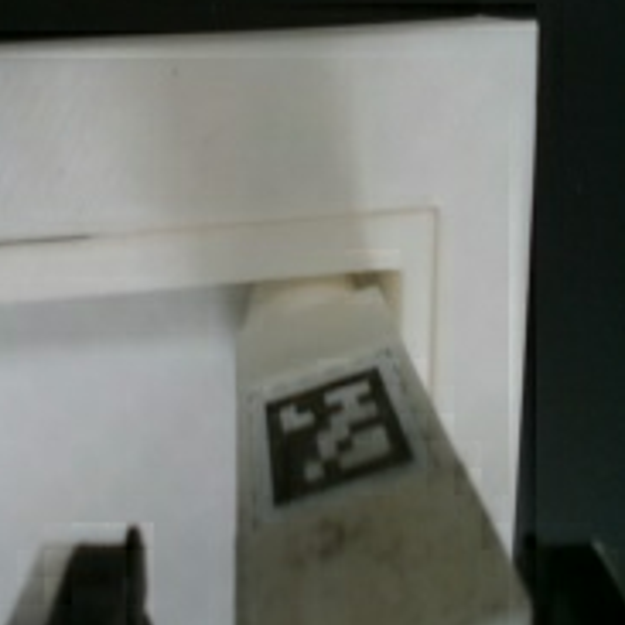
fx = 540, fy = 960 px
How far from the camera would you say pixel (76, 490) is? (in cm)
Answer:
14.3 centimetres, roughly.
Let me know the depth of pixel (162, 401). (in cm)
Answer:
I'd say 14.2 centimetres.
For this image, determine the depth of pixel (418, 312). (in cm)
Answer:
The camera is 12.0 centimetres from pixel (418, 312).
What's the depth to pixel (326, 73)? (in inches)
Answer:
That's 4.3 inches.
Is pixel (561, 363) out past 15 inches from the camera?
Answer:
no
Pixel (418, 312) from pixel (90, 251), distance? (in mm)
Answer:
It comes to 70 millimetres.
